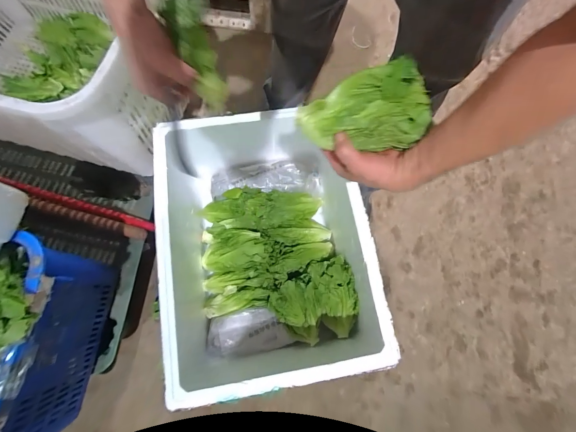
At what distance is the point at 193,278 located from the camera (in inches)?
27.15

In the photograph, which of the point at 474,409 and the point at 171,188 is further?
the point at 474,409

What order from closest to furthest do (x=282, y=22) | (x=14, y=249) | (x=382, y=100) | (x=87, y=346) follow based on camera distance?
(x=382, y=100), (x=14, y=249), (x=282, y=22), (x=87, y=346)

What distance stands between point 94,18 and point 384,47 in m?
1.00

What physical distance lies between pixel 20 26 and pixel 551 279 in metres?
1.87

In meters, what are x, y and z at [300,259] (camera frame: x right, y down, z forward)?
(0.035, 0.120, 0.753)

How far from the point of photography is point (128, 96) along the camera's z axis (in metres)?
0.54

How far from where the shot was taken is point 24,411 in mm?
457

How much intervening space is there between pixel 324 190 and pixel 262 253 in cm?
27.4

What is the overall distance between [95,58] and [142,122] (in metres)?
0.43

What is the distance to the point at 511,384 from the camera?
805mm

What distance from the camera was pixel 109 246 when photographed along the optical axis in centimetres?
72.4

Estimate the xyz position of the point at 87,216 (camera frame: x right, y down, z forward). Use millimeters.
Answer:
(-504, 2, 684)

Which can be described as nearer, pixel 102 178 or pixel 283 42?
pixel 283 42

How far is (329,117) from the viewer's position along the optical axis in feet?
1.15

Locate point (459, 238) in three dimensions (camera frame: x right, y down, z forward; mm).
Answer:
(577, 74, 918)

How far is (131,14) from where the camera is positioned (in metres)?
0.31

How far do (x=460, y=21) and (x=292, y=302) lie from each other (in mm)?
619

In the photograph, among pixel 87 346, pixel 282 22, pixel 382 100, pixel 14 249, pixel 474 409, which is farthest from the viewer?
pixel 474 409

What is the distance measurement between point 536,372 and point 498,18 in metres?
1.00

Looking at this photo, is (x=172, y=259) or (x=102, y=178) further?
(x=102, y=178)

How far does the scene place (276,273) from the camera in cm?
72.3

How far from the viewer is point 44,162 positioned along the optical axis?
782mm
